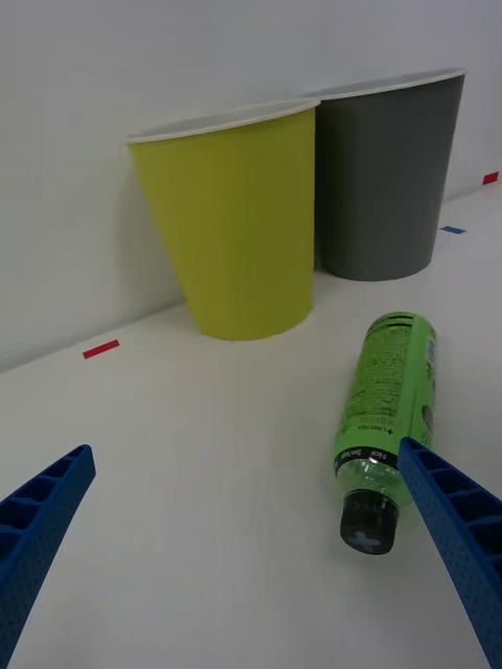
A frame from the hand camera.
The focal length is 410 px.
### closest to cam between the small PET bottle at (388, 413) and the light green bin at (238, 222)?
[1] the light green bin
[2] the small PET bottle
2

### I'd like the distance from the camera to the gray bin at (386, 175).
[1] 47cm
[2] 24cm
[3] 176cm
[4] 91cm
1

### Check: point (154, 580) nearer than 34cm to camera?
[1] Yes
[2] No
1

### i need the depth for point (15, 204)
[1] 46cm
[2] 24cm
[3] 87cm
1

